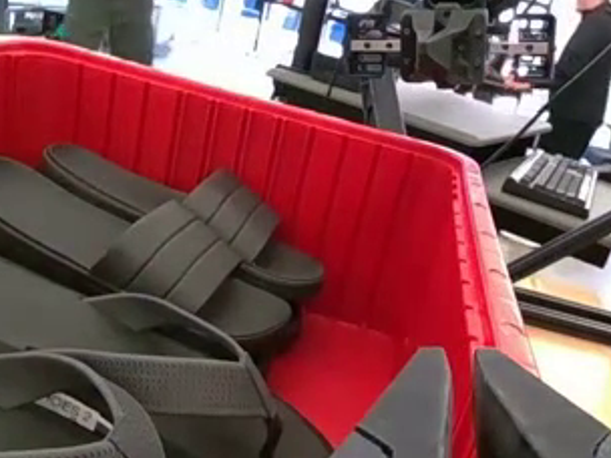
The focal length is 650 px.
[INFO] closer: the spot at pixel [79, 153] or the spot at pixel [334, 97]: the spot at pixel [79, 153]
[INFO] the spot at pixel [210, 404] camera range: 387 millimeters
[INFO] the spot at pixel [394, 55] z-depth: 573 millimeters
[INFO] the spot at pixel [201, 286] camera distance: 485 millimeters
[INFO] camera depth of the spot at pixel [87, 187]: 556 millimeters
